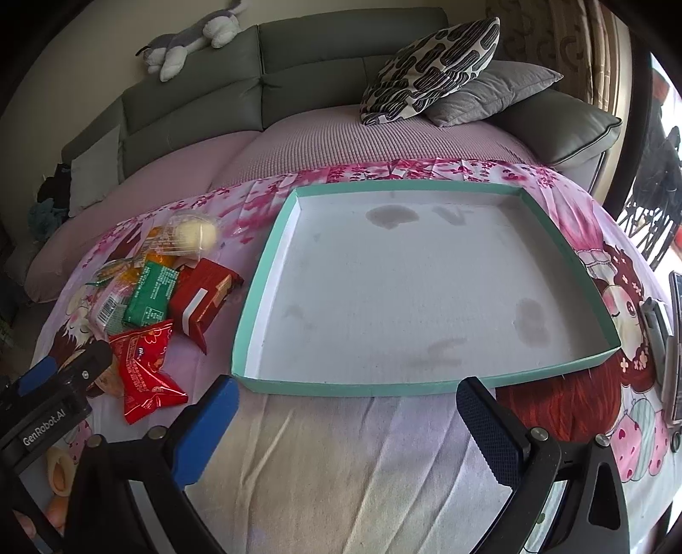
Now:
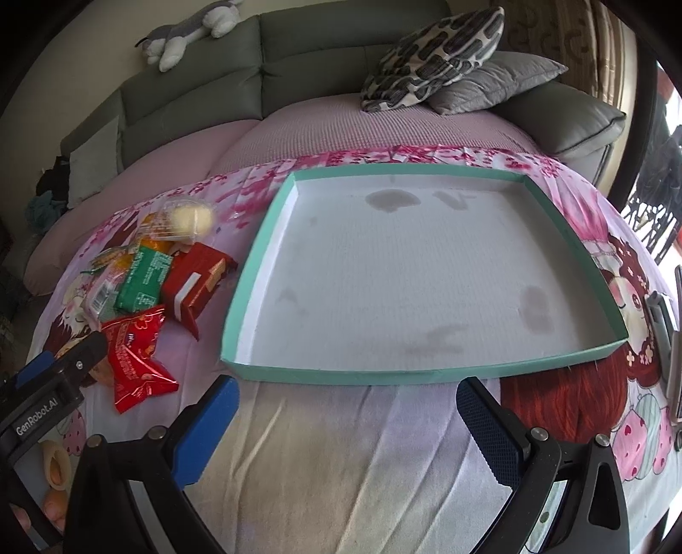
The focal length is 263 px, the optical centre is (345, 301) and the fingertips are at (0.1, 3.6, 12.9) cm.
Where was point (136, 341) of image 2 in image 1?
[145, 355]
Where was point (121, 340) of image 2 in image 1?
[131, 354]
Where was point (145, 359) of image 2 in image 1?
[155, 372]
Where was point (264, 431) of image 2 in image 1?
[273, 441]
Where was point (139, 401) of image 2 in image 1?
[148, 412]
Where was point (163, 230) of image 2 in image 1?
[169, 245]
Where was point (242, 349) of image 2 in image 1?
[250, 363]
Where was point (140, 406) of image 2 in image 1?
[149, 417]
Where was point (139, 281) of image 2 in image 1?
[147, 296]
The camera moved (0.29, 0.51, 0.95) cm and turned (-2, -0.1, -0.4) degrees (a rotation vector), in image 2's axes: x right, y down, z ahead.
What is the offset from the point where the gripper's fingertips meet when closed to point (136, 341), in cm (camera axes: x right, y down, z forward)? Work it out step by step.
In image 1: (145, 355)
Lens distortion: too large to triangulate
Depth ~ 15.3 cm
Right of the camera ~ -16.2 cm
Down from the camera ~ 3.2 cm
Offset = (right, down, depth) - fingertips = (-16.2, 3.2, 15.3) - (0.1, 3.6, 12.9) = (-16.3, -0.4, 2.4) cm
Between the fingers? no
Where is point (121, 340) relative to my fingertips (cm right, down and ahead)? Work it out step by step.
In image 1: (131, 354)
Lens distortion: too large to triangulate
Depth ~ 14.1 cm
Right of the camera ~ -16.7 cm
Down from the camera ~ 2.9 cm
Offset = (right, down, depth) - fingertips = (-16.7, 2.9, 14.1) - (0.1, 3.6, 12.9) = (-16.8, -0.7, 1.2) cm
Between the fingers? no
